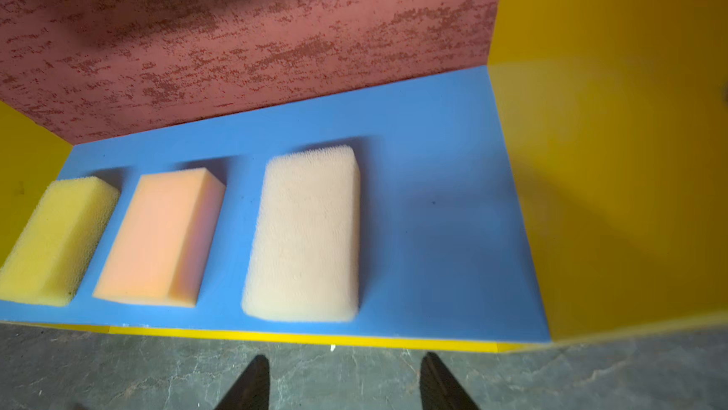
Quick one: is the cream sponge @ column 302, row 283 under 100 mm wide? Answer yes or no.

yes

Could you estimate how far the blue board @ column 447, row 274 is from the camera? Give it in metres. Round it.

It's about 0.18 m away.

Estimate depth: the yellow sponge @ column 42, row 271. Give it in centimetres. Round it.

Around 24 cm.

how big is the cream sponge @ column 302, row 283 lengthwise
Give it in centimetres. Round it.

close to 11 cm

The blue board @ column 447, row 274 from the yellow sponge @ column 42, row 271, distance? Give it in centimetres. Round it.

Around 33 cm.

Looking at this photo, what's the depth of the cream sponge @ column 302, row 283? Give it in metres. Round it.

Estimated at 0.17 m.

